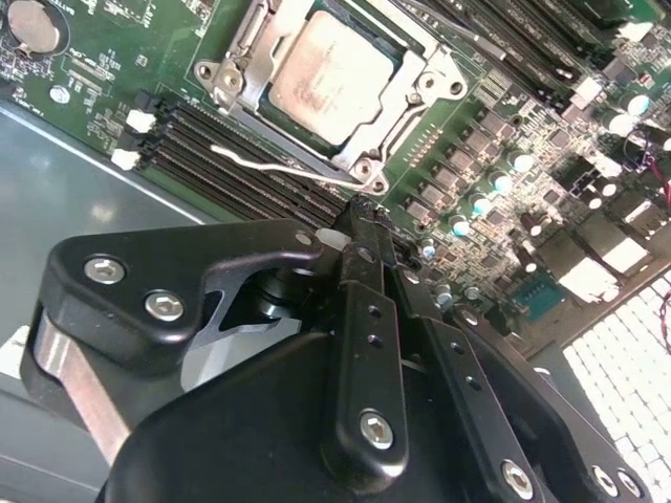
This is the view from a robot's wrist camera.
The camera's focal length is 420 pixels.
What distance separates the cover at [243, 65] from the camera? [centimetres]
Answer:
17.5 centimetres.
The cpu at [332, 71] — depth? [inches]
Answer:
6.7 inches.
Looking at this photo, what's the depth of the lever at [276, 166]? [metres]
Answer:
0.199 metres.
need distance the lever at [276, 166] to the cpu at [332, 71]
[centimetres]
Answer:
5.1 centimetres.
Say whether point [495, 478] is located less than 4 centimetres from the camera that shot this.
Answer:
No.
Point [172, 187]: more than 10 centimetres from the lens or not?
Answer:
Yes.
